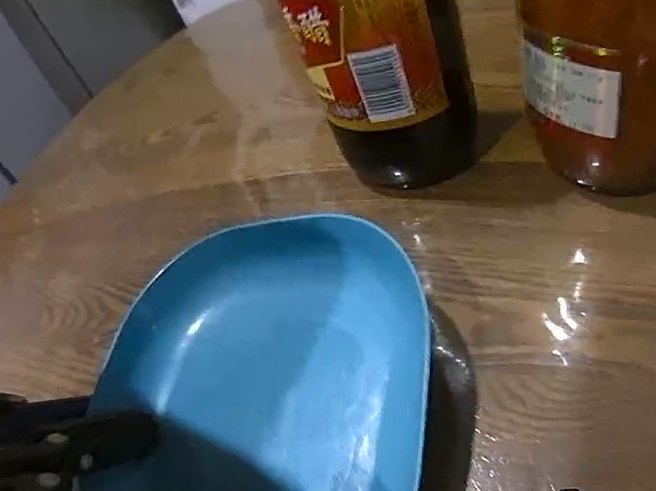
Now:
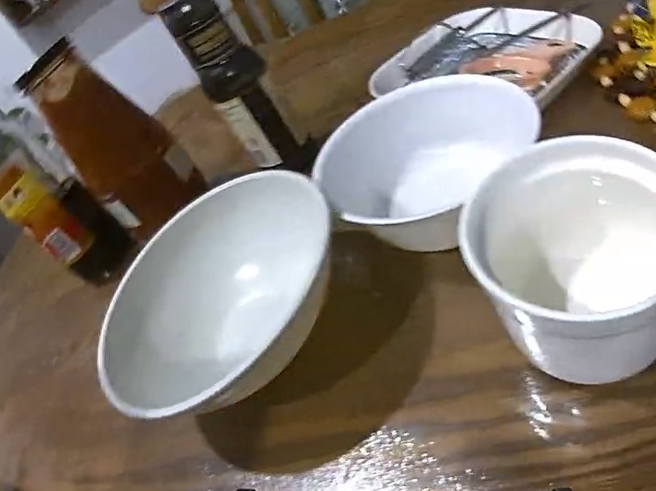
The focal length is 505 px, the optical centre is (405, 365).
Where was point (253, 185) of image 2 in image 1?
out of view
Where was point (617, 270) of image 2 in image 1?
out of view
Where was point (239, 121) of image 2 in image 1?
out of view
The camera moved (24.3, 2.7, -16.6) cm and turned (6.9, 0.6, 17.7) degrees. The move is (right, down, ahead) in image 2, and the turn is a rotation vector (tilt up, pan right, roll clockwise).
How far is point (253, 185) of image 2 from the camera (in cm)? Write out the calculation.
Match in image 1: out of view, so can't triangulate
Depth ≈ 25.3 cm
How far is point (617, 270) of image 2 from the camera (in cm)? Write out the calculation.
Match in image 1: out of view, so can't triangulate
Depth ≈ 20.3 cm
